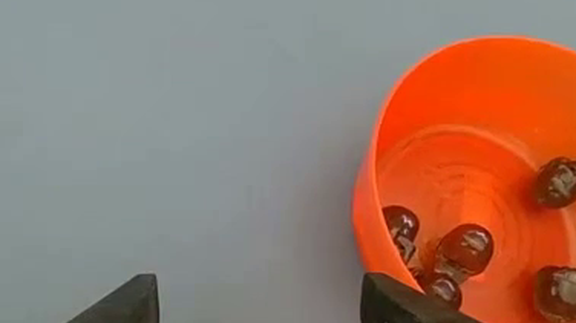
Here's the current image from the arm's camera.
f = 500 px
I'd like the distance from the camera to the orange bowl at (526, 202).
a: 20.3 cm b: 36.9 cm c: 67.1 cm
a
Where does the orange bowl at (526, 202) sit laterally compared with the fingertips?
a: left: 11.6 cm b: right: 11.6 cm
b
